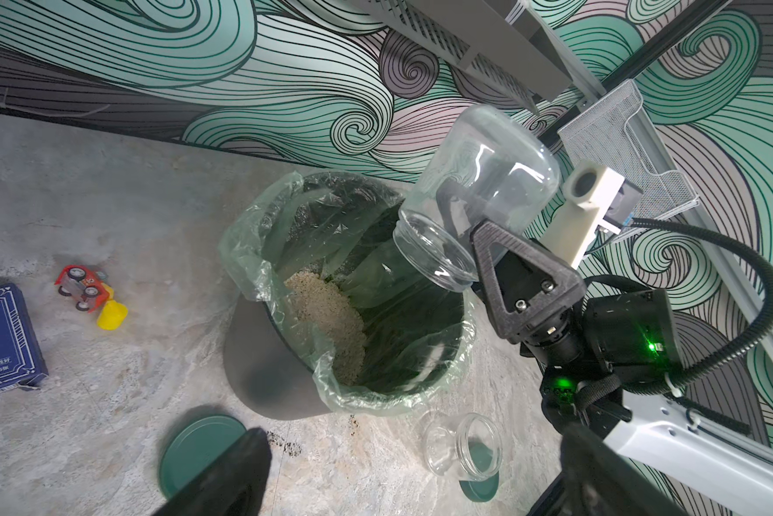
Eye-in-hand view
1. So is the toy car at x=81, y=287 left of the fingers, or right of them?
left
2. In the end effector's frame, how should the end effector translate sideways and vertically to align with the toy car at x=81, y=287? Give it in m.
left by 0.348 metres; down by 0.066 metres
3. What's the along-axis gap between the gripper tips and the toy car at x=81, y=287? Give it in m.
0.203 metres
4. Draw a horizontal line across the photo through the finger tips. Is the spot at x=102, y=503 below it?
yes
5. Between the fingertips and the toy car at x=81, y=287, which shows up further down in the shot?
the fingertips
